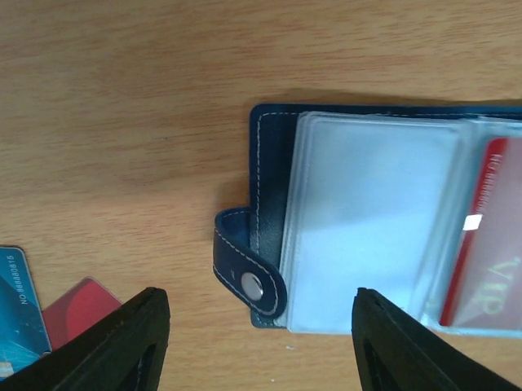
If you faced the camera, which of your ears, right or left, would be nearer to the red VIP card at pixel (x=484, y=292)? left
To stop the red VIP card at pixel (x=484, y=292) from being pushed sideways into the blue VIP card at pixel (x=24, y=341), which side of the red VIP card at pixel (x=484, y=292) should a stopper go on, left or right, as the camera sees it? left
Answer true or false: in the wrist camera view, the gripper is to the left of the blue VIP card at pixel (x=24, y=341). false
